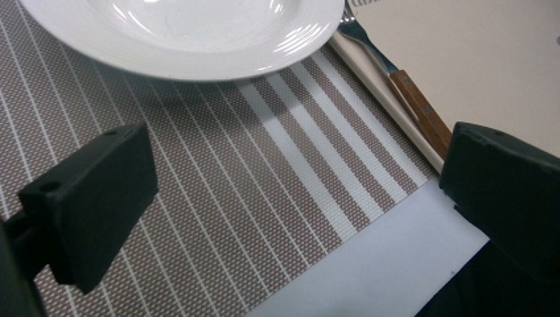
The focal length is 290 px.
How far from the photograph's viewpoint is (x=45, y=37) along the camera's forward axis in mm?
184

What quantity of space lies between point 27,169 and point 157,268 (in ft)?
0.28

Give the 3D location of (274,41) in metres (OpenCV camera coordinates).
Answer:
(-0.004, -0.076, 0.187)

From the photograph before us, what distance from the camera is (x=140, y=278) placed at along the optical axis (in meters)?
0.14

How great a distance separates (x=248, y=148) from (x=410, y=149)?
0.12 m

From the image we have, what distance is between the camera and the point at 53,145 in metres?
0.15

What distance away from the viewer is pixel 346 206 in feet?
0.57

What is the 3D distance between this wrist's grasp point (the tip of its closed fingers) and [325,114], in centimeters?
10.3

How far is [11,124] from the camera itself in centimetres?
15.6

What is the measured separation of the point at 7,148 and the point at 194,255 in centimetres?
11.5

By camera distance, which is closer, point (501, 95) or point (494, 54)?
point (501, 95)

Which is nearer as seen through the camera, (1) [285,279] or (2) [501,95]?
(1) [285,279]

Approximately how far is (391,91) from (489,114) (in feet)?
0.29

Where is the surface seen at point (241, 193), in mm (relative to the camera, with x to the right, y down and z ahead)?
(-22, 20, 165)

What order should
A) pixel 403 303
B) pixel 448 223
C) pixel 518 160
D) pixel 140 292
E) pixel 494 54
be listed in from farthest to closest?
pixel 494 54 → pixel 448 223 → pixel 403 303 → pixel 140 292 → pixel 518 160

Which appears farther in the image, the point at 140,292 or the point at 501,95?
the point at 501,95

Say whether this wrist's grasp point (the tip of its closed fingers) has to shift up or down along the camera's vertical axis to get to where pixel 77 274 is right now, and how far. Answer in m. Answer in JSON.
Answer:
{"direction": "down", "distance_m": 0.028}

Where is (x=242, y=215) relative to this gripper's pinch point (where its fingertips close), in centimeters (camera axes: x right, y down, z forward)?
(-2.6, 3.6, 5.2)

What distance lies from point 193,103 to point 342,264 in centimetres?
13.3

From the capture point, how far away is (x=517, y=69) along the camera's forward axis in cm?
26.4

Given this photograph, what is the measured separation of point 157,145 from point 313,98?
0.11m

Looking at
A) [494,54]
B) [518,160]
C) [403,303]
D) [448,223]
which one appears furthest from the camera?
[494,54]

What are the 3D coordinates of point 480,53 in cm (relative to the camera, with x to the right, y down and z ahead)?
(18.6, -9.8, 26.4)

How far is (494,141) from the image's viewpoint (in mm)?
71

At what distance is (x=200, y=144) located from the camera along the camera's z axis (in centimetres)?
17.3

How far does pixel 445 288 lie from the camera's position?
0.564 feet

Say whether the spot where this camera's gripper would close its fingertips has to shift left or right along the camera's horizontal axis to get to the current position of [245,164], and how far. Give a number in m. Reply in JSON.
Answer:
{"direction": "left", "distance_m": 0.026}
